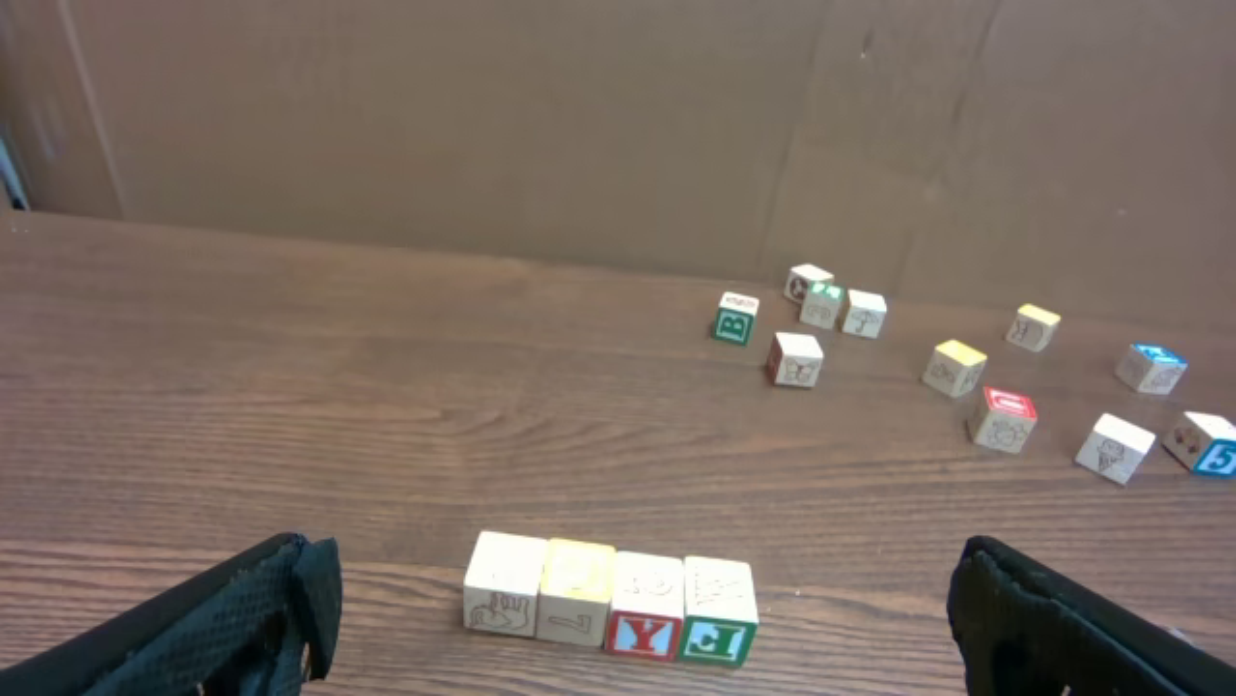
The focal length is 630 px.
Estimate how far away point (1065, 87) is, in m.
0.544
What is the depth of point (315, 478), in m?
0.333
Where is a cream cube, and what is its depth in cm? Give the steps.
Position in the image: (1117, 443)
Edge pixels: (1103, 474), (1128, 423)
Apparent span = √((1128 − 1103)² + (474 − 423)²) = 57 px
Real span ≈ 3.7 cm
Distance from the camera = focal length × real span / apparent span = 630 × 3.7 / 57 = 40.9 cm
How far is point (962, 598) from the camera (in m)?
0.087
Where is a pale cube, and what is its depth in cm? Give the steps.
Position in the image: (955, 366)
Edge pixels: (931, 357), (978, 380)
Apparent span = √((978 − 931)² + (380 − 357)²) = 52 px
Real span ≈ 3.8 cm
Distance from the camera = focal length × real span / apparent span = 630 × 3.8 / 52 = 46.0 cm
